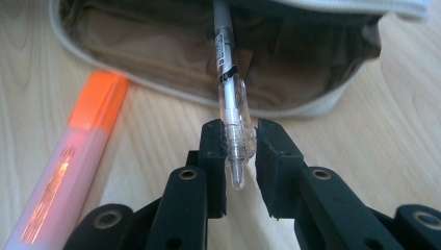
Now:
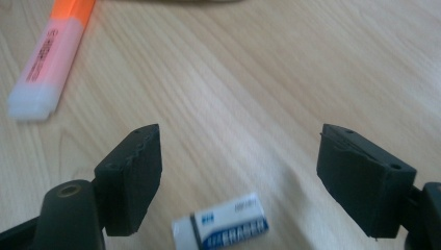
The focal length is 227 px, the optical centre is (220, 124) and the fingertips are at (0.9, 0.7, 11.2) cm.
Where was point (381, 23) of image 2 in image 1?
out of view
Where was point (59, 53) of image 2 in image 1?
[71, 190]
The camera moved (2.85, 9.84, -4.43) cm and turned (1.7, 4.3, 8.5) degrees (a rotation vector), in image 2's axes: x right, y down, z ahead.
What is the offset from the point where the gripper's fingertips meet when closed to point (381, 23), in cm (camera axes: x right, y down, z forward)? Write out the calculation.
Match in image 1: out of view, so can't triangulate
Estimated depth: about 17.5 cm
Right of the camera: about 12.6 cm
Down from the camera: about -7.9 cm
From the fingertips = (right, down, depth) - fingertips = (12.6, -7.9, 17.5) - (0.9, 0.7, 11.2) = (11.7, -8.6, 6.3) cm
Is that point where the fingertips would close? no
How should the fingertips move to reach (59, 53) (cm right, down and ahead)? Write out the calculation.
Match in image 1: (71, 190)
Lens distortion: small
Without the rotation = (71, 190) rotated by (-1.7, -4.3, -8.5) degrees = (56, 225)
Shift in y = 225 - 53 = 172 px
Pixels from centre = 225 - 124 = 101 px
Depth = (focal length * move down - pixels from centre * move ahead) / shift = (227 * 9.84 - 101 * (-4.43)) / 172 = (2233.68 - (-447.43)) / 172 = 2681.11 / 172 = 15.6 cm
Right of the camera = (x - centre x) * depth / focal length = (59 - 220) * 15.6 / 227 = -11.1 cm
Down from the camera = (y - centre y) * depth / focal length = (53 - 124) * 15.6 / 227 = -4.9 cm
From the fingertips = (right, down, depth) - fingertips = (-11.1, -4.9, 15.6) - (0.9, 0.7, 11.2) = (-12.0, -5.6, 4.4) cm
Is that point where the fingertips would close? no
